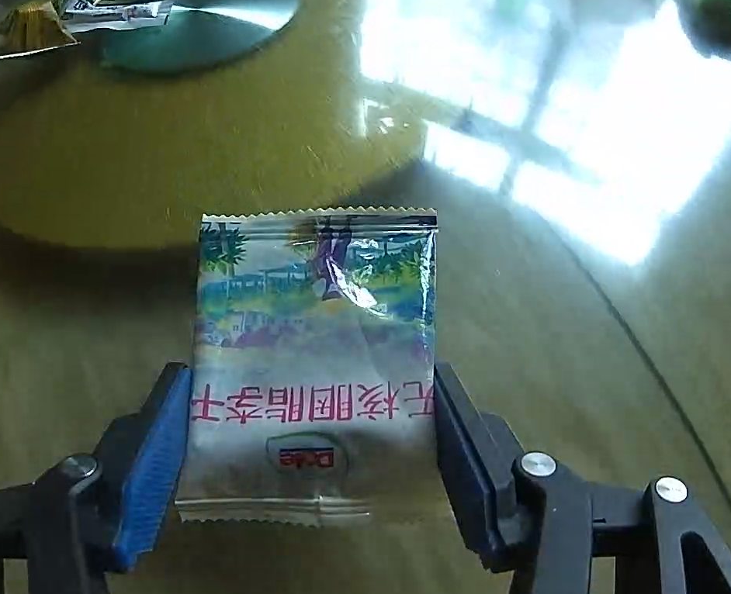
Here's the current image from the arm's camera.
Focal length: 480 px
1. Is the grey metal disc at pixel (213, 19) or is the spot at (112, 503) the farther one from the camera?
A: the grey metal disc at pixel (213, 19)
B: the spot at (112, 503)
A
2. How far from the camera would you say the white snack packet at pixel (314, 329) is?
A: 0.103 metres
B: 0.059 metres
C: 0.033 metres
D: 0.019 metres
A
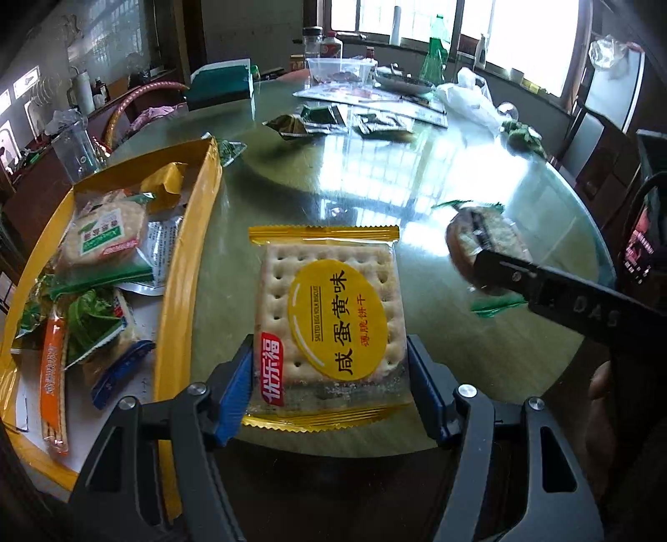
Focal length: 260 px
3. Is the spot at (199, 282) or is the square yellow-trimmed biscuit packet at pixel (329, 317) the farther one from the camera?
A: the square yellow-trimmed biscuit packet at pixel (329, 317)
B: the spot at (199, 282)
B
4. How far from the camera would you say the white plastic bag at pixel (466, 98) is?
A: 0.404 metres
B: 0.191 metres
A
